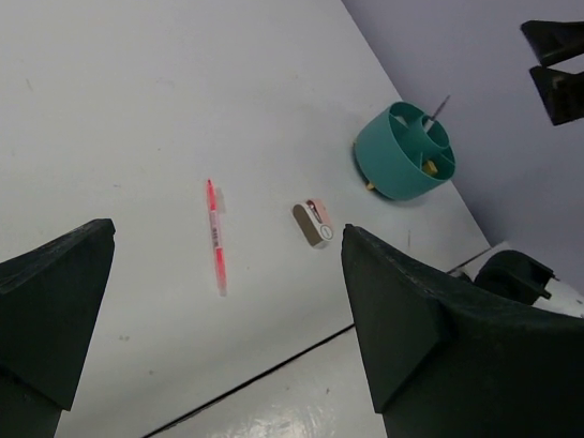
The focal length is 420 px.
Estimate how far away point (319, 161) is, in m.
0.655
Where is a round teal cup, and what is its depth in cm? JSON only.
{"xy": [393, 148], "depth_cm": 61.8}
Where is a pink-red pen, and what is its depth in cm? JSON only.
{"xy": [219, 260], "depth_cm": 47.9}
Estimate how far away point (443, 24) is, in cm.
84.8
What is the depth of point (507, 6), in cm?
75.6
